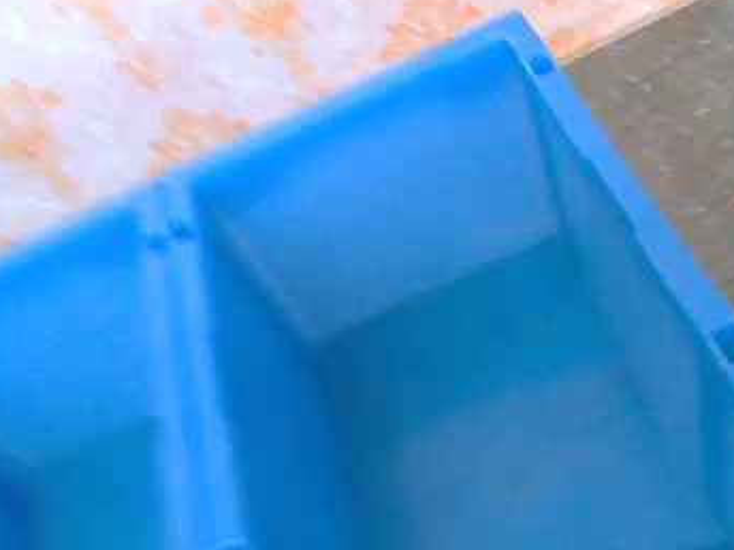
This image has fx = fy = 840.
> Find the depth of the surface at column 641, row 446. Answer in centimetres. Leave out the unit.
30.7
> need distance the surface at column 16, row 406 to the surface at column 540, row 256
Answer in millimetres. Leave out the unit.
246
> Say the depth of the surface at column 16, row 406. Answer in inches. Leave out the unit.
15.3
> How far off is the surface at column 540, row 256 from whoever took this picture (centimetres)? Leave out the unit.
38.1
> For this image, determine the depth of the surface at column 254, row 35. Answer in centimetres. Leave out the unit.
44.8
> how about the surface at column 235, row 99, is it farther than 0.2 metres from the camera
yes
